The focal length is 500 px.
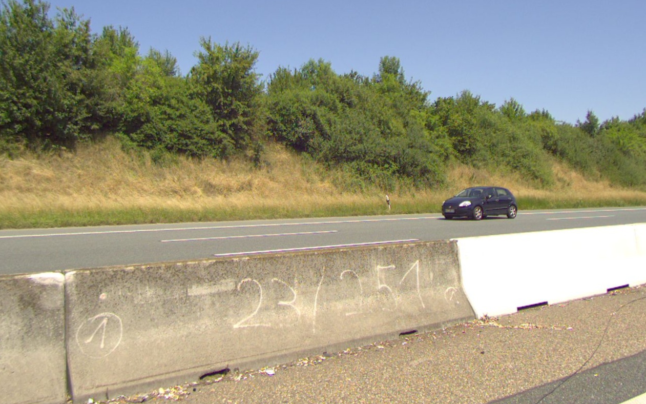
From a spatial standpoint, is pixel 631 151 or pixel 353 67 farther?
pixel 631 151

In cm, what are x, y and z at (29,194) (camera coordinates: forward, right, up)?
(2071, -1273, 26)

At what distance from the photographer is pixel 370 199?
92.6 ft

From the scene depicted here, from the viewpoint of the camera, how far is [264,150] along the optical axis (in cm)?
3262

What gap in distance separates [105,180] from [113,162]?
2.12 m

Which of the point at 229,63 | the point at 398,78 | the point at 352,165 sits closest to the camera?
the point at 229,63

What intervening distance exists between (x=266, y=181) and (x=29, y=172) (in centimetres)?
1254

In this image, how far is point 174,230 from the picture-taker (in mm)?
15577

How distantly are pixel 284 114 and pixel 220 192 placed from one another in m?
9.52

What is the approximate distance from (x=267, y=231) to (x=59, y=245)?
5.90 metres

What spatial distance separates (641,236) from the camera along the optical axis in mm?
8414

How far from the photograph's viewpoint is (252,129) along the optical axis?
34.3m

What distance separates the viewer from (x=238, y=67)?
104ft

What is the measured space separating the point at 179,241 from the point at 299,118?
74.5 ft

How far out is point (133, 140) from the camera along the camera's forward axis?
26.9 metres

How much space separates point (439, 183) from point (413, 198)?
24.3ft

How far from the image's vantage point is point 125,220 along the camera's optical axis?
1940 cm

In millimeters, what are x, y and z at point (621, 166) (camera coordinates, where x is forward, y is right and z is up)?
(53942, 29591, 3538)

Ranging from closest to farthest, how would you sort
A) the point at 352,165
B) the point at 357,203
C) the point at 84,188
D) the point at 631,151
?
1. the point at 84,188
2. the point at 357,203
3. the point at 352,165
4. the point at 631,151

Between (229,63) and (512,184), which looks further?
(512,184)

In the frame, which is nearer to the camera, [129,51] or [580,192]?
[129,51]

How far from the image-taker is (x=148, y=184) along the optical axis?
24.5m

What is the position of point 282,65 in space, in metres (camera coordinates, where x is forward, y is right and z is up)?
(44.10, -3.68, 11.60)
